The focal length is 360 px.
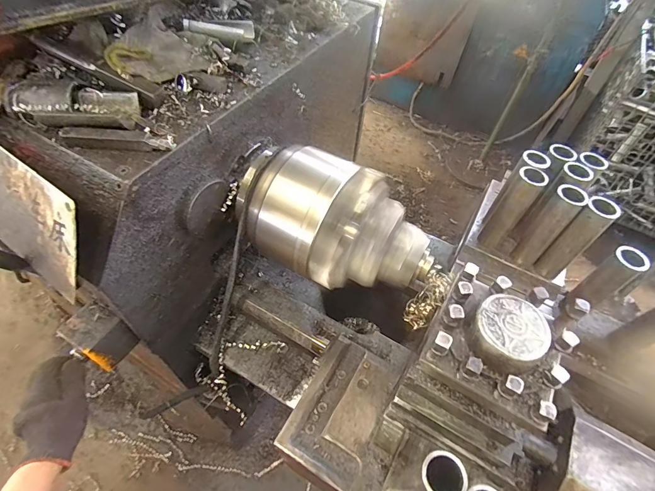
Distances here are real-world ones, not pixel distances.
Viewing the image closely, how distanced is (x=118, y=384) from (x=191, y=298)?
37.03 inches

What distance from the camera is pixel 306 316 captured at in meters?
0.670

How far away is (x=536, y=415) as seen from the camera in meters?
0.405

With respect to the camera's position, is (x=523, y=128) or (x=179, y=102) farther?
(x=523, y=128)

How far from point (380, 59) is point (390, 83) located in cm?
16.2

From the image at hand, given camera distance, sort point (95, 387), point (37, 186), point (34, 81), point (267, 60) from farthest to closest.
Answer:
point (95, 387)
point (267, 60)
point (34, 81)
point (37, 186)

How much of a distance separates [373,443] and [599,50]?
6.859ft

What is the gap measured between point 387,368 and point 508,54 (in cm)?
207.2

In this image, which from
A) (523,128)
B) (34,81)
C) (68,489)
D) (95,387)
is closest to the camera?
(34,81)

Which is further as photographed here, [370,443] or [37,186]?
[370,443]

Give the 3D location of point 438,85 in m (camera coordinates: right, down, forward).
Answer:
(0.700, -1.011, 2.308)

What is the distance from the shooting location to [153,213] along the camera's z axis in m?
0.489

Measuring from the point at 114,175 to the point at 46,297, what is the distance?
1.427 m

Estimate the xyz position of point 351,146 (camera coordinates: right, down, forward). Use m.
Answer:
(0.069, -0.283, 1.040)

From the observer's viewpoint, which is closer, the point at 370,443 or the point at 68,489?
the point at 370,443

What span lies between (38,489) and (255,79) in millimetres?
620

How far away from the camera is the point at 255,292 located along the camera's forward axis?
2.304 ft

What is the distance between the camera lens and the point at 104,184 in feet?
1.452

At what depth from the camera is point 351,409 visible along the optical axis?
0.554 metres

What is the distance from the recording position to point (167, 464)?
3.995 feet

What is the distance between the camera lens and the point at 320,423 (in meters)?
0.553

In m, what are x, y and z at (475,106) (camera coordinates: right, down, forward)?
(0.912, -0.857, 2.250)

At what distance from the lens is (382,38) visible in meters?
2.257
